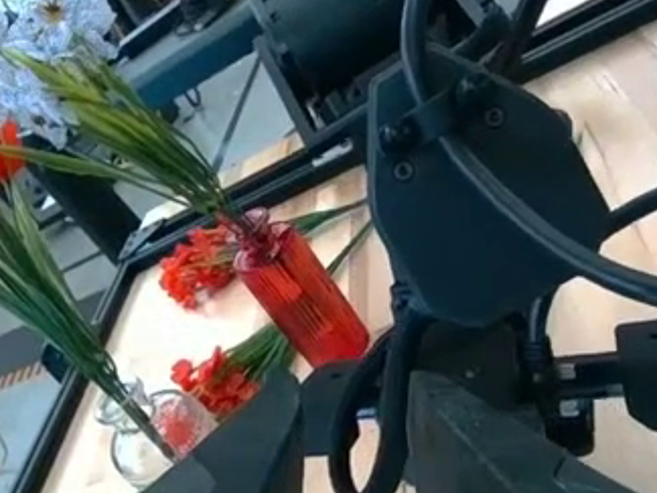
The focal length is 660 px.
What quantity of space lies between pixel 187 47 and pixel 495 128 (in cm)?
94.6

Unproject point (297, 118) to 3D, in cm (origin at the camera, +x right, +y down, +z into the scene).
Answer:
(-1.2, -4.8, 25.0)

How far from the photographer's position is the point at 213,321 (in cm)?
64.6

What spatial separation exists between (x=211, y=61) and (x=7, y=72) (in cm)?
79.1

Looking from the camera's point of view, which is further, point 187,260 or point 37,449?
point 187,260

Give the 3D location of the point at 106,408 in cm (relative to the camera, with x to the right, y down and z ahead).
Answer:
(-13.1, 9.5, 37.5)

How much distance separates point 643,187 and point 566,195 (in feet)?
1.097

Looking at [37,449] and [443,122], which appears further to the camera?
[37,449]

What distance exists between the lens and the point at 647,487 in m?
0.311

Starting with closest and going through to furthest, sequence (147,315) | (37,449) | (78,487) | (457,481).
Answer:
(457,481) < (78,487) < (37,449) < (147,315)

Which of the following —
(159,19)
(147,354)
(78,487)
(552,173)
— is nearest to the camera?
(552,173)

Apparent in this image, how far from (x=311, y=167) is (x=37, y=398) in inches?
98.29

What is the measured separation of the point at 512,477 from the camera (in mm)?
69

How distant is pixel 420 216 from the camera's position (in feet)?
0.601

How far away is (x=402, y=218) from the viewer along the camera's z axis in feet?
0.605

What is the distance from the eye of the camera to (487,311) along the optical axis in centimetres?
18.4

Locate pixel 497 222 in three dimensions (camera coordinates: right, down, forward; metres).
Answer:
(0.045, -0.006, 0.180)

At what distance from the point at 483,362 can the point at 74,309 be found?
0.244 meters

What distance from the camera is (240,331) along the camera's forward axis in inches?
23.83

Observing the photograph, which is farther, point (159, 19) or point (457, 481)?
point (159, 19)

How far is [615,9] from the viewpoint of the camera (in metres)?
0.654

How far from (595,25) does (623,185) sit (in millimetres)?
241

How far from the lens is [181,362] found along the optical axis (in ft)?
1.793
